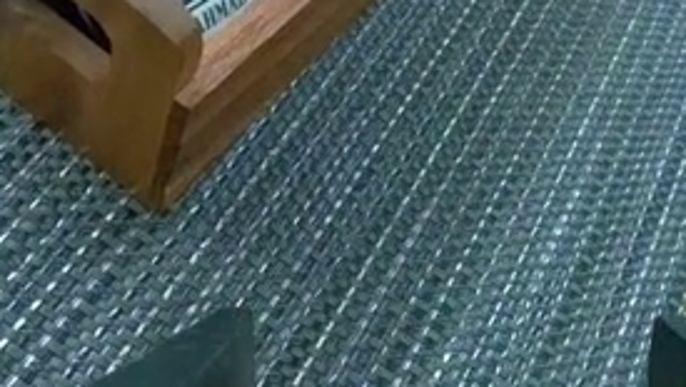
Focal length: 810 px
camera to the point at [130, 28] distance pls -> 15.3 cm
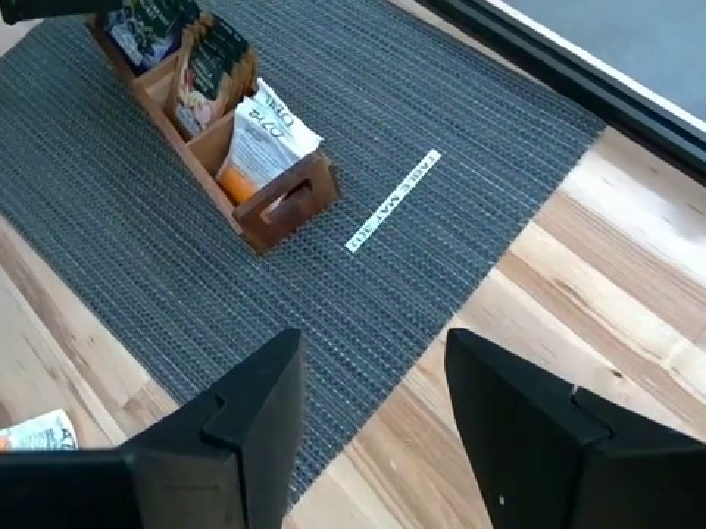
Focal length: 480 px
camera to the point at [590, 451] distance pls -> 5.8 cm
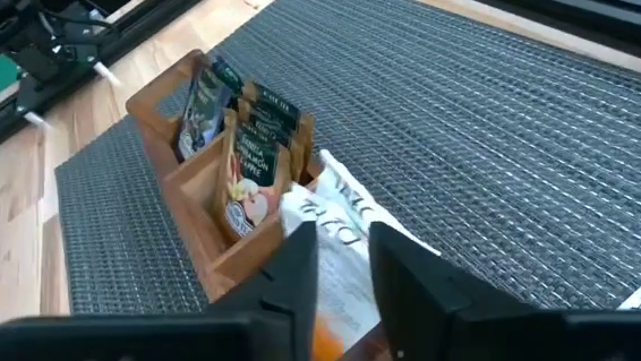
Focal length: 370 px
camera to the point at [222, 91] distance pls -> 23.4 cm
